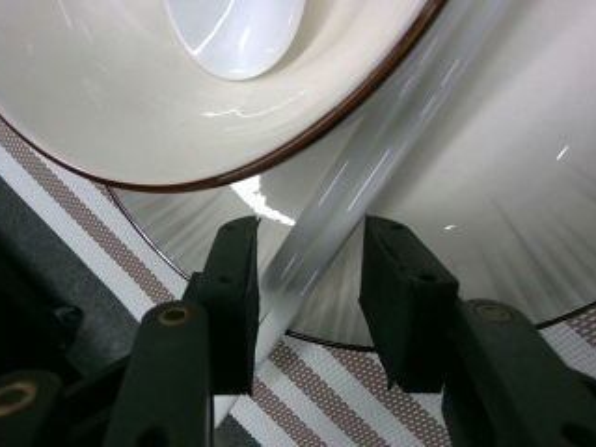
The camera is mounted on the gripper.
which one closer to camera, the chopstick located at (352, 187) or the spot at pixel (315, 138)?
The spot at pixel (315, 138).
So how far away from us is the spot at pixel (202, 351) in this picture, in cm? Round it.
6 cm.
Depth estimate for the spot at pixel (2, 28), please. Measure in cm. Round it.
9 cm.
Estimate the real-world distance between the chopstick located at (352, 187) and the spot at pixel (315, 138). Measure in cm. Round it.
5 cm.
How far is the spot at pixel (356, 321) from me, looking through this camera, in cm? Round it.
12 cm.
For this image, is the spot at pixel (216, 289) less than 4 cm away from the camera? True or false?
False.
